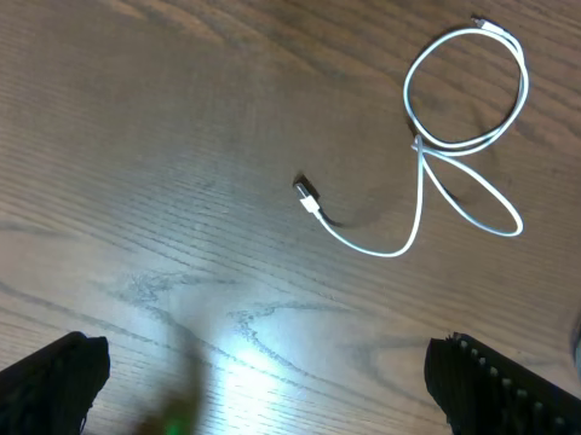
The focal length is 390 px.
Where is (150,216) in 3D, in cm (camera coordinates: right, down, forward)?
(-11.5, 0.0, 31.9)

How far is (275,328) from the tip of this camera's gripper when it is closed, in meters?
0.261

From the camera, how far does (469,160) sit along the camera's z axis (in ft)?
1.077

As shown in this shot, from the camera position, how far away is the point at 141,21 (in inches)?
11.28

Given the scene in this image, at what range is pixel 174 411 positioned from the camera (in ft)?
1.178

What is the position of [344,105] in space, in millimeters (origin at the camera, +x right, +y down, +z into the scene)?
(42, -88, 311)

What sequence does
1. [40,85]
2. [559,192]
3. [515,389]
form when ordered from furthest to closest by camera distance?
[559,192] > [40,85] > [515,389]

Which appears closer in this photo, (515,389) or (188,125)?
(515,389)

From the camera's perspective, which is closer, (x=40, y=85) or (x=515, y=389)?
(x=515, y=389)

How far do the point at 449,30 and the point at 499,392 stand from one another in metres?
0.301

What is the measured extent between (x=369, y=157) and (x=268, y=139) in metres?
0.083

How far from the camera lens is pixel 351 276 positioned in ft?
1.123

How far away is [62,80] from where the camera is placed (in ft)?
0.954

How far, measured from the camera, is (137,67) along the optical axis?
29.3 centimetres

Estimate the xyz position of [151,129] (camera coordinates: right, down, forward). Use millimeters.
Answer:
(-109, -69, 304)

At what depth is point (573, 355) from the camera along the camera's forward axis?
375 millimetres

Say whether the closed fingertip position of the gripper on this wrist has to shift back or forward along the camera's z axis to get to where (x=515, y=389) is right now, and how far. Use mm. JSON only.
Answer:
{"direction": "back", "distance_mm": 24}

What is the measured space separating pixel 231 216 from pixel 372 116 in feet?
0.454

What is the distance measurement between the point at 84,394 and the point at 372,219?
0.896 feet

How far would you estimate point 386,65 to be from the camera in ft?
1.008

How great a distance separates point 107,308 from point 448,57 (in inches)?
13.71

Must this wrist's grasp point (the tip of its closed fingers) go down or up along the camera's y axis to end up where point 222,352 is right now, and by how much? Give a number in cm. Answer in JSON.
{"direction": "down", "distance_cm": 8.7}

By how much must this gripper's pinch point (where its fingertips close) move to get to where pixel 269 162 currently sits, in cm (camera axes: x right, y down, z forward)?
(-1.1, -7.8, 22.1)

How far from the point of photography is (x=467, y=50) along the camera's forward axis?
31.0 cm

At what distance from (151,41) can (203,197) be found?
0.125 meters

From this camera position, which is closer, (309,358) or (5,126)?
(5,126)

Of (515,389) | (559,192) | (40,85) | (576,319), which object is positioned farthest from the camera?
(576,319)
